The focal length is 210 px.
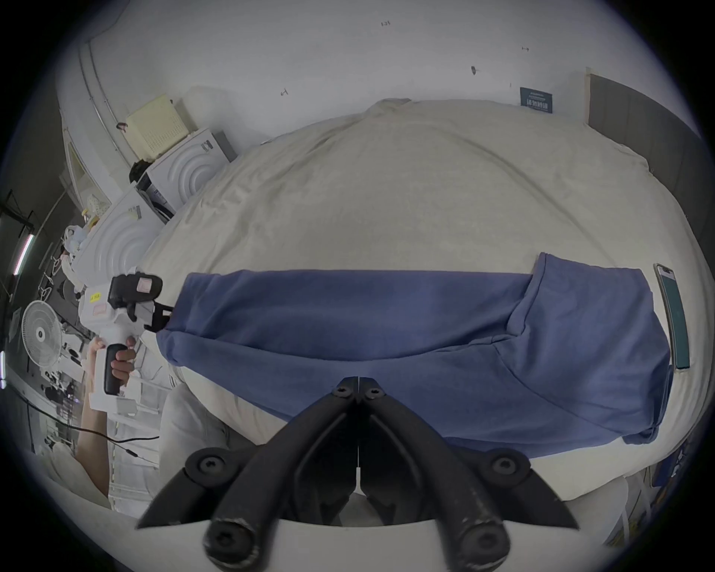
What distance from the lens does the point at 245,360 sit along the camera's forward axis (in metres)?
0.179

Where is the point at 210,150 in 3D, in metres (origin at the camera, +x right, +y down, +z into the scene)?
(-0.986, -0.912, 1.003)

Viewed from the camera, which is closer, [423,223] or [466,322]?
[466,322]

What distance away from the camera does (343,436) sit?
0.072 m

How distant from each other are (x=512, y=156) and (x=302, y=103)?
1.130 metres

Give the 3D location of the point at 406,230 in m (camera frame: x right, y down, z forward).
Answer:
(0.059, -0.067, 0.245)

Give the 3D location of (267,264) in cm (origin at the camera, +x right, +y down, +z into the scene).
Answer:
(-12.6, -3.1, 28.0)

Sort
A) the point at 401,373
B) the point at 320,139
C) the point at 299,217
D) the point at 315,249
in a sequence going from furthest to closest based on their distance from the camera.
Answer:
the point at 320,139 → the point at 299,217 → the point at 315,249 → the point at 401,373

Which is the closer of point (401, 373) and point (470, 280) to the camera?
point (401, 373)

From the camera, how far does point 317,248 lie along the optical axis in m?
0.270

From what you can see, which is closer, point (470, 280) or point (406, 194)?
point (470, 280)

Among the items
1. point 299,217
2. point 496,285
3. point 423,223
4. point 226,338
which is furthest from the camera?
point 299,217

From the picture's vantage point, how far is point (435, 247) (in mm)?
219

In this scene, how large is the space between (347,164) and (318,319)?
34.7cm

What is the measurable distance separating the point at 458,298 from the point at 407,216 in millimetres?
136

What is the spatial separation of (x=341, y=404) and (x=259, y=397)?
0.128 m

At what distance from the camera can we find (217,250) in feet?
1.156

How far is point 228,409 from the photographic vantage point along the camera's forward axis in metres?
0.186

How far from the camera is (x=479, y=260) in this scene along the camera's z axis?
0.637 ft

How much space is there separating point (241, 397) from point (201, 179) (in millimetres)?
1447

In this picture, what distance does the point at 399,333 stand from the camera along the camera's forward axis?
16.3 cm

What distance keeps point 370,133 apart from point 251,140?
1.169 m

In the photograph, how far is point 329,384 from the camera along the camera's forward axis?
147 millimetres
